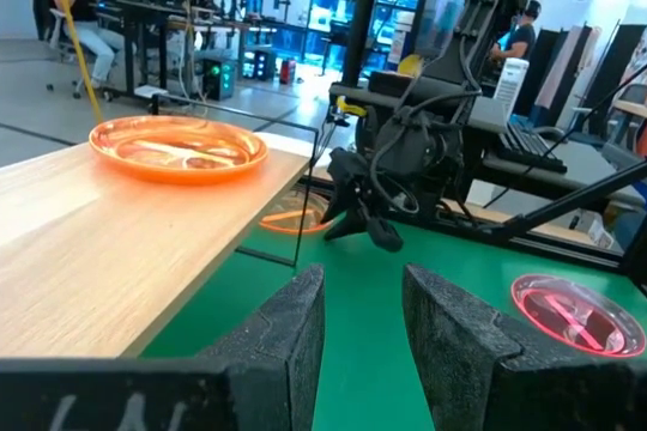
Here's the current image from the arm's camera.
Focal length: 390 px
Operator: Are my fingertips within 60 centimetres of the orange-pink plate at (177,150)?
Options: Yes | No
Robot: Yes
